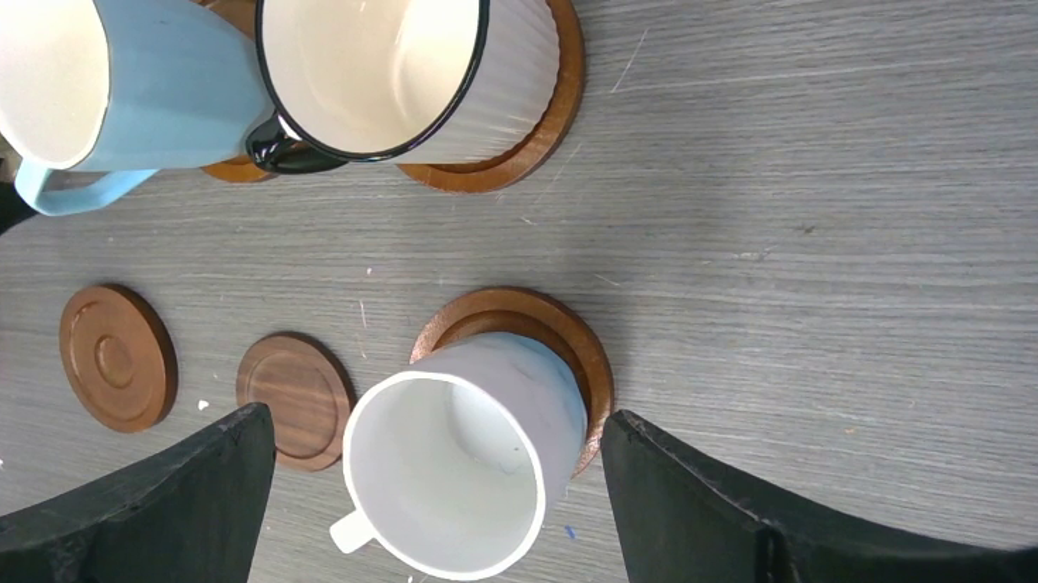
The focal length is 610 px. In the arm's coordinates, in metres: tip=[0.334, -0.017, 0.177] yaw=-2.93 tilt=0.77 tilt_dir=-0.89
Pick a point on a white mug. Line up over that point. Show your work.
White mug: at (466, 429)
Going straight down, the gripper lands at: (574, 321)
Error right in the picture ≈ -0.056 m
Error up in the picture ≈ -0.063 m
Picture right, in the arm's axes = (cos(yaw), sin(yaw)) = (cos(-2.93), sin(-2.93)) = (-0.978, -0.210)
Picture up, in the arm's axes = (-sin(yaw), cos(yaw)) = (0.210, -0.978)
Move = error right × picture right + error up × picture up = -0.056 × (-0.978, -0.210) + (-0.063) × (0.210, -0.978) = (0.042, 0.073) m
New position = tip + move = (0.334, -0.017) + (0.042, 0.073) = (0.376, 0.056) m
Distance to move = √(0.042² + 0.073²) = 0.084 m
Lined up before the move (within 0.02 m)? 0.084 ≥ 0.02, so no
